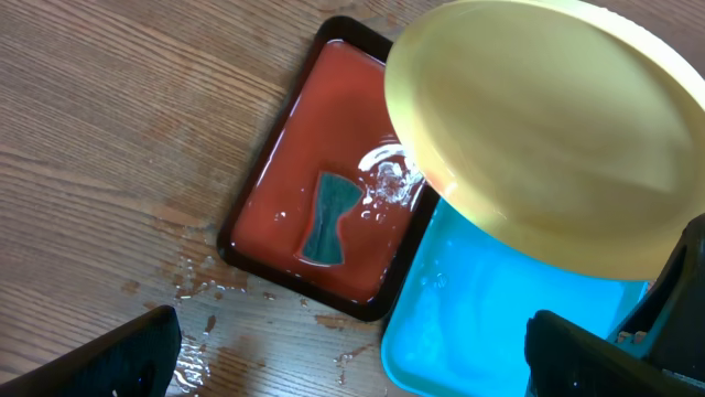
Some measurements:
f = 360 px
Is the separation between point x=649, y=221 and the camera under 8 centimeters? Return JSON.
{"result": false}
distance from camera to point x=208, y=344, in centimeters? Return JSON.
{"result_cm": 36.7}
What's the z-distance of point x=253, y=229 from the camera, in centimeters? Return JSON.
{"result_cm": 37.1}
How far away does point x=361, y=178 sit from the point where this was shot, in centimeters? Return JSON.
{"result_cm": 39.1}
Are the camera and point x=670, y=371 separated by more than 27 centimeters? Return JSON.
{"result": false}
